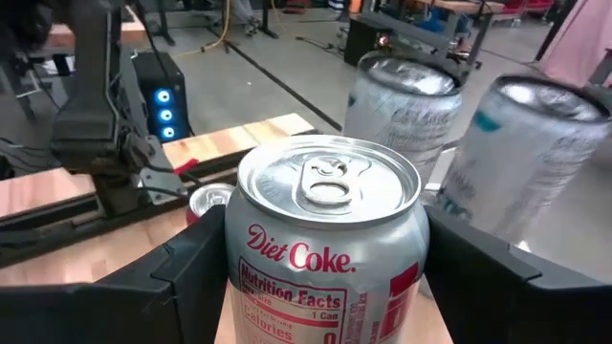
### How far from pixel 349,42 is pixel 379,125 (inches)? A rough figure will do. Answer in JSON.
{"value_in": 135}

### Depth reading at pixel 385,120 (inches)? A rough figure will do. Answer in JSON.
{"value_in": 6}

### Say which is nearer to the lens: pixel 576,96 or pixel 275,136. Answer in JSON.
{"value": "pixel 576,96"}

